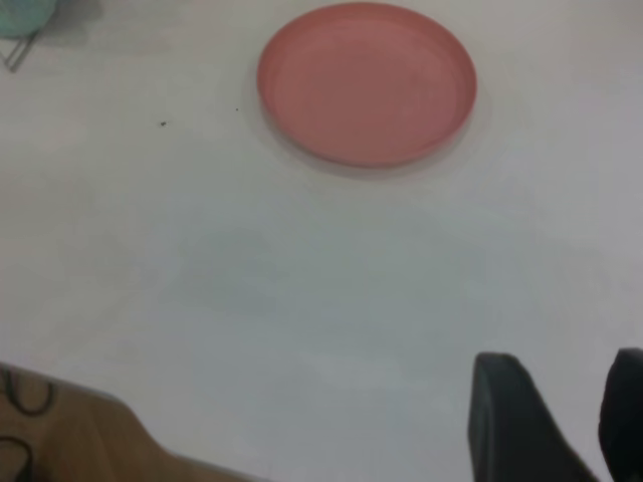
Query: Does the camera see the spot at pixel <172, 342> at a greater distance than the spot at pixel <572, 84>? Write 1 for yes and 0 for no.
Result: 0
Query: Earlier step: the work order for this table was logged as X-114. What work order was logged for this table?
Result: The work order was logged as X-114.
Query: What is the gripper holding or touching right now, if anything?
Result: Nothing that can be seen
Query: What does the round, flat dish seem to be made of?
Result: It seems to be made of plastic.
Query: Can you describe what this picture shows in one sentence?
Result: A reddish-pink plate sits on a pale surface, with dark gripper fingers at the lower right, a brown area at the lower left and part of a greenish object at the top left.
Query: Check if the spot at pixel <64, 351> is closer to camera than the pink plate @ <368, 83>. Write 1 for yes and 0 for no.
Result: 1
